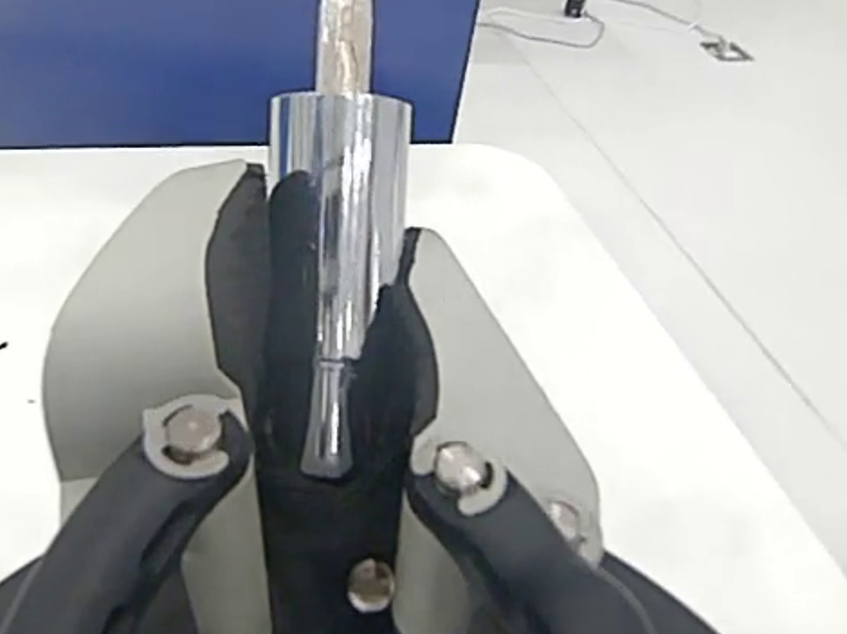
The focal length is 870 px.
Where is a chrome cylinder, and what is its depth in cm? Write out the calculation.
Pixel: (352, 143)
Opposite edges: (324, 476), (341, 95)
Size in pixels = √((341 − 324)² + (476 − 95)²) = 381 px
Actual size ≈ 4.9 cm
Depth = focal length × actual size ÷ size in pixels = 870 × 4.9 ÷ 381 = 11.2 cm
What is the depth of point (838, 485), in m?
1.259
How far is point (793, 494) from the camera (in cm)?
123.9
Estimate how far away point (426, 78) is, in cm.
65.7
